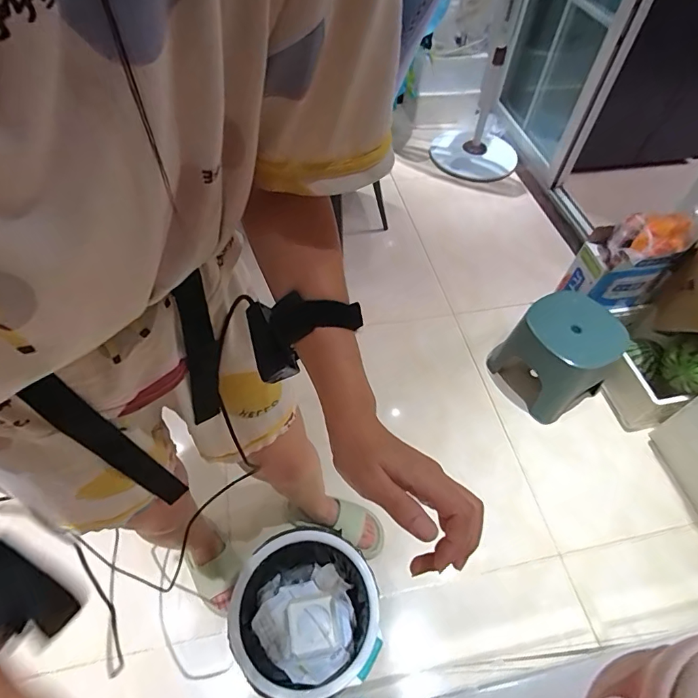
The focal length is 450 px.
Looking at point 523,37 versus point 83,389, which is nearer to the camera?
point 83,389

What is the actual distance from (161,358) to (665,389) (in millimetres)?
1408

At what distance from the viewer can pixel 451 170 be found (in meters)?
2.127

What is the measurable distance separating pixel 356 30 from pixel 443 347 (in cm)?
139.6

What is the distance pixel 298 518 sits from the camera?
3.714 ft

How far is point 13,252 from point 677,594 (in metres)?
1.420

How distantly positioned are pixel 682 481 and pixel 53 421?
1.506m

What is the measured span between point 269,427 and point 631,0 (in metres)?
1.927

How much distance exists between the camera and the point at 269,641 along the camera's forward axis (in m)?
0.833

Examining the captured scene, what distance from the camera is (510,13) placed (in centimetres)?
173.5

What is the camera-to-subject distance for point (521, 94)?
2.239 metres

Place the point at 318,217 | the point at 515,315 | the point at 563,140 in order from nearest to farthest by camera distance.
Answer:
the point at 318,217 < the point at 515,315 < the point at 563,140

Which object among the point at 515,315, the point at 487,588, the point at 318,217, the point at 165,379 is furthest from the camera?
the point at 515,315

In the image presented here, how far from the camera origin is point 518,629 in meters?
1.058

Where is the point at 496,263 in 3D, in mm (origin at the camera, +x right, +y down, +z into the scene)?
(559, -323, 1718)

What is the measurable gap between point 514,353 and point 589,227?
84.5 centimetres

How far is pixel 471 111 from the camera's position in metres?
2.372

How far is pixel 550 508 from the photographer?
123.8 cm

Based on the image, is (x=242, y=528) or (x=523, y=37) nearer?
(x=242, y=528)

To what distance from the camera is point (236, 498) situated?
118.0cm

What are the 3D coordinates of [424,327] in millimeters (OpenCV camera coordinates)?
(276, -79, 1666)

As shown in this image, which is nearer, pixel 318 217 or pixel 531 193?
pixel 318 217

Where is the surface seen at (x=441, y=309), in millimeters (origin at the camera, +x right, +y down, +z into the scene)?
(340, -143, 1664)
